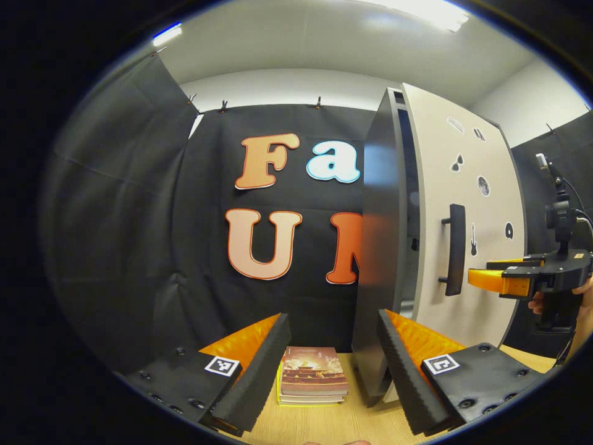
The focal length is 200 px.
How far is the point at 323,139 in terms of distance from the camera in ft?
2.647

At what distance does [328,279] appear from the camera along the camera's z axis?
67.9 centimetres

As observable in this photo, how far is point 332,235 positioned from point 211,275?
0.564 meters

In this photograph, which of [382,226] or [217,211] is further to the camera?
[217,211]

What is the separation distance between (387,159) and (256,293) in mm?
698

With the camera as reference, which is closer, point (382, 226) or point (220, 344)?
point (220, 344)

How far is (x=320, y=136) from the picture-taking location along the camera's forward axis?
0.812 meters

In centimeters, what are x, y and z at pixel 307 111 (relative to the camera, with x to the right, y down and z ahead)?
(3.2, -64.1, 86.1)

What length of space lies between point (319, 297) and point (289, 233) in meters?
0.296

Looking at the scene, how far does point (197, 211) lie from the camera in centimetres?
81.1

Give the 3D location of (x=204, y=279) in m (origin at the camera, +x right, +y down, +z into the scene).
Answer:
(-0.421, 0.279, 0.787)

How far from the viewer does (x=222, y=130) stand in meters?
0.873

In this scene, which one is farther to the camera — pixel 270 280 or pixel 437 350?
pixel 270 280

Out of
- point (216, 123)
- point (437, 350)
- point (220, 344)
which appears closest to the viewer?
point (437, 350)

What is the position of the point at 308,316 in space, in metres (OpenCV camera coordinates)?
(0.033, 0.411, 0.687)

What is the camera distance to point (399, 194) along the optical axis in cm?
30.6

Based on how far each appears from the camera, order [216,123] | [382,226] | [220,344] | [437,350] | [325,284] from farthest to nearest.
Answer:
[216,123]
[325,284]
[382,226]
[220,344]
[437,350]

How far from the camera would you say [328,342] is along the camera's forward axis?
26.16 inches

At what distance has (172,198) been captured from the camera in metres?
0.775

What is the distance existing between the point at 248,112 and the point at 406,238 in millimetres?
1031

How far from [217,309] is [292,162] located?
2.661 feet

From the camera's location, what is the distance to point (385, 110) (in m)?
0.392

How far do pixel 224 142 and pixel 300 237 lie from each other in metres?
0.644
